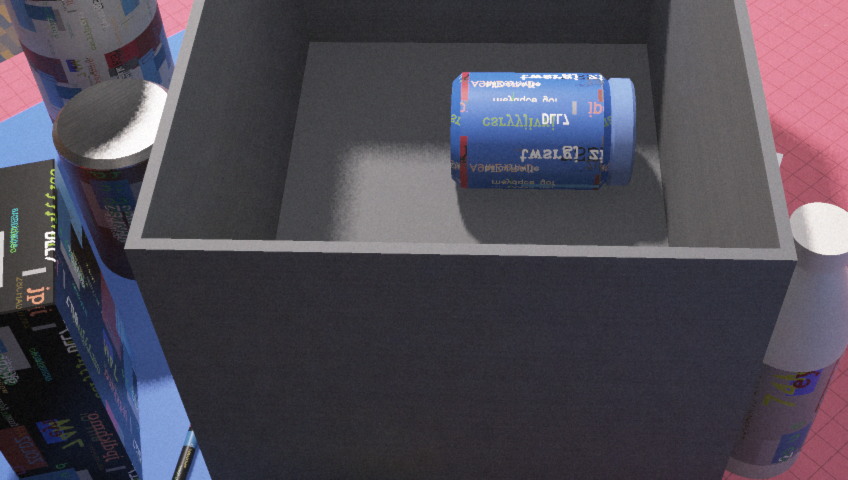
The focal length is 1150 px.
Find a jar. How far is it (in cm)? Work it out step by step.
Pixel: (542, 131)
Endpoints: (451, 130), (635, 131)
Span in the image = √((635 − 451)² + (131 − 130)²) = 184 px
Physical span ≈ 11.2 cm
Distance = focal length × physical span / span in the image = 1150 × 11.2 / 184 = 70.0 cm
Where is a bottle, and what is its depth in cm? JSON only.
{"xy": [798, 347], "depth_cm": 52.4}
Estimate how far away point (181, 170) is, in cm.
51.0
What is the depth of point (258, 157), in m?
0.676
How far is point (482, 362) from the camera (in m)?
0.499
